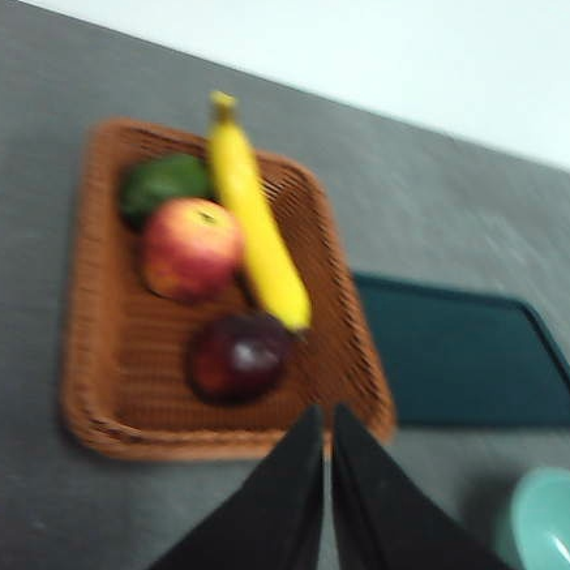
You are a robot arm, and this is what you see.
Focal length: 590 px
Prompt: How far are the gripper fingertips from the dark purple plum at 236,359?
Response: I'd put it at 23.6cm.

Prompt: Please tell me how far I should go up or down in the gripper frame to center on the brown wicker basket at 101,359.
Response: Move 8.8cm down.

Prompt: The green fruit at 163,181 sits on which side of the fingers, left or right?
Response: Left, I think.

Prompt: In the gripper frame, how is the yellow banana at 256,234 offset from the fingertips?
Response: Go 5.6cm to the left, 5.4cm down and 33.2cm forward.

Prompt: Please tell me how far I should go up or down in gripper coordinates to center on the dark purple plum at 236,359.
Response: Shift 9.6cm down.

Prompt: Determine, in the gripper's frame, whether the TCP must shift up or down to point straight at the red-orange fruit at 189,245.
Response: It's down.

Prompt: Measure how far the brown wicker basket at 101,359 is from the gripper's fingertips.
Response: 24.8cm away.

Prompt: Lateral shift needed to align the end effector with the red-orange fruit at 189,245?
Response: Maybe 9.2cm to the left.

